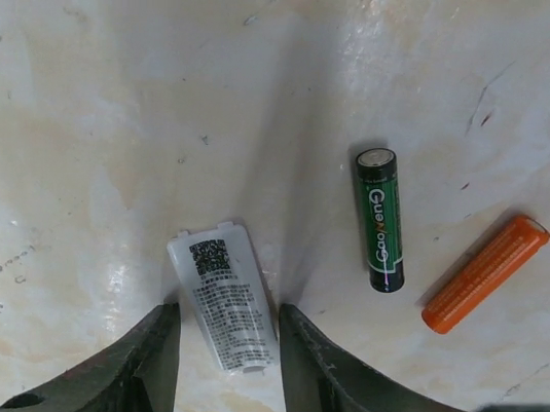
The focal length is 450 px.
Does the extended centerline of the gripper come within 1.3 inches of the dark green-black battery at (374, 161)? No.
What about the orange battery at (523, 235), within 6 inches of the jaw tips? Yes.
